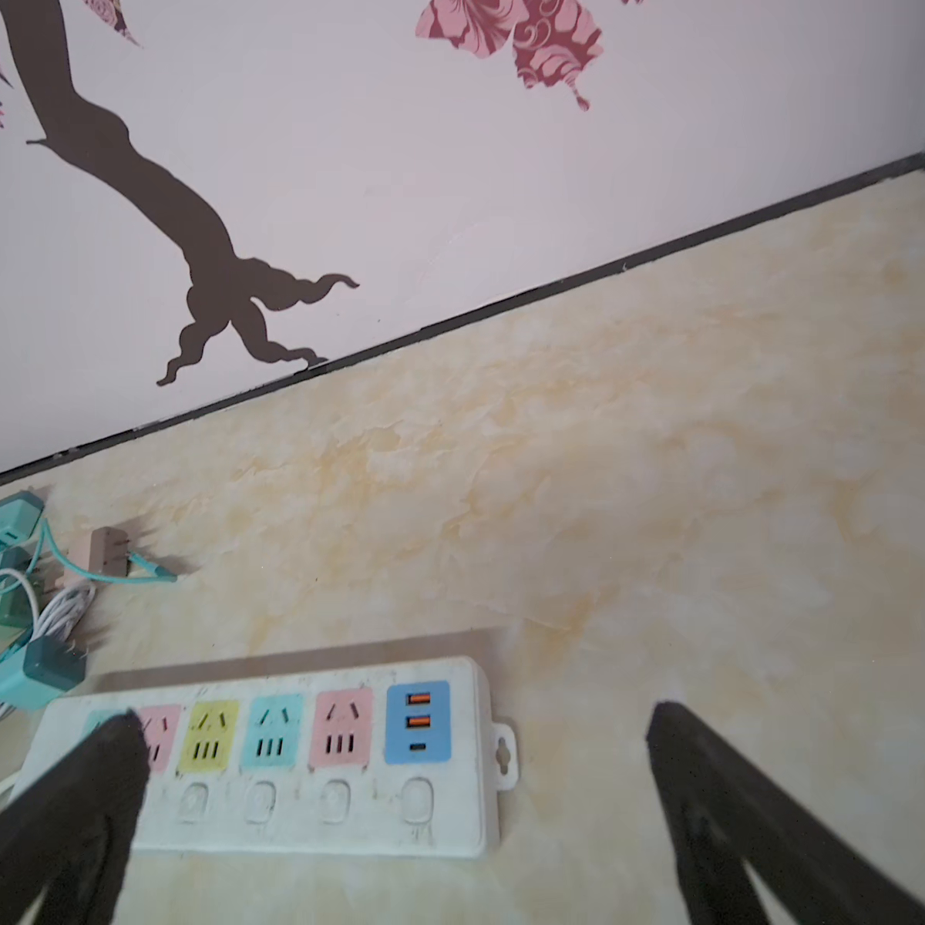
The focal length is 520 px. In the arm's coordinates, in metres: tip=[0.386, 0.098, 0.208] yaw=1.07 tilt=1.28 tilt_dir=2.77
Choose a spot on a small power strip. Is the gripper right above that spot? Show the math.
Small power strip: pixel (361, 759)
Spot straight below the gripper: (567, 879)
Error right in the picture ≈ -0.084 m
Error up in the picture ≈ 0.045 m
Picture right, in the arm's axes = (cos(yaw), sin(yaw)) = (cos(1.07), sin(1.07)) = (0.480, 0.877)
Picture up, in the arm's axes = (-sin(yaw), cos(yaw)) = (-0.877, 0.480)
Move = error right × picture right + error up × picture up = -0.084 × (0.480, 0.877) + 0.045 × (-0.877, 0.480) = (-0.080, -0.052) m
Target = tip + move = (0.386, 0.098) + (-0.080, -0.052) = (0.306, 0.046) m
Length of the move = √((-0.080)² + (-0.052)²) = 0.095 m
Lined up (within 0.02 m)? 0.095 ≥ 0.02, so no
